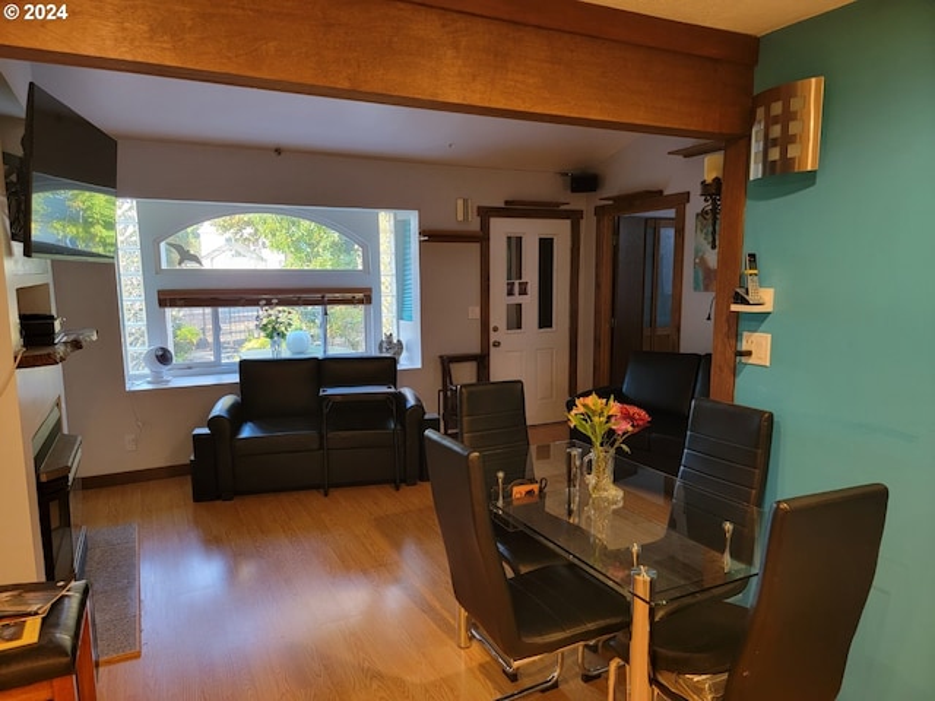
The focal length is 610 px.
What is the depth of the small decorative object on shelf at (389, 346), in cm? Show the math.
Endpoints: (379, 342), (403, 351)
Real span ≈ 23.0 cm
Span in the image = √((403 - 379)² + (351 - 342)²) = 26 px
Depth = focal length × real span / span in the image = 610 × 23.0 / 26 = 539.6 cm
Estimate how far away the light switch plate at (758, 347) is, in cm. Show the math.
Endpoints: (756, 332), (756, 365)
Real span ≈ 13.0 cm
Span in the image = 365 - 332 = 33 px
Depth = focal length × real span / span in the image = 610 × 13.0 / 33 = 240.3 cm
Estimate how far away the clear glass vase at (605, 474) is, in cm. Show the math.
Endpoints: (600, 447), (612, 508)
Real span ≈ 23.7 cm
Span in the image = √((612 - 600)² + (508 - 447)²) = 62 px
Depth = focal length × real span / span in the image = 610 × 23.7 / 62 = 233.2 cm
